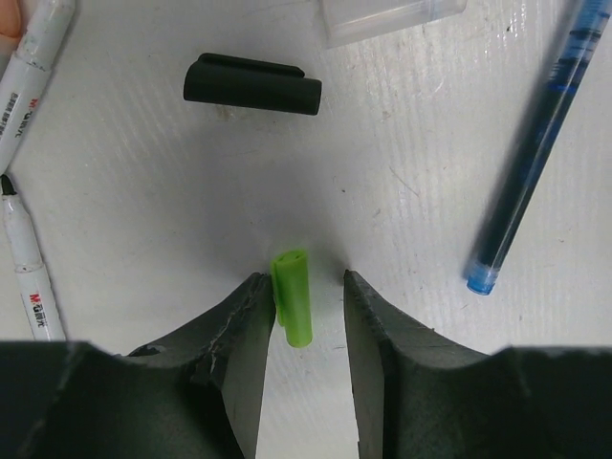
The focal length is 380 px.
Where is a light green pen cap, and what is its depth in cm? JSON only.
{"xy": [290, 267], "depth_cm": 14.0}
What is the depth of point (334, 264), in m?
0.15
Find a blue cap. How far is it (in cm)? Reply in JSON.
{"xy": [483, 276], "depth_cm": 14.5}
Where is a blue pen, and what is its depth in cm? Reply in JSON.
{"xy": [589, 29], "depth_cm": 11.1}
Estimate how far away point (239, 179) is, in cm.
13.4
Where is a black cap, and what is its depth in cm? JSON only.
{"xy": [224, 80], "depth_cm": 11.3}
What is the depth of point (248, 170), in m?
0.13
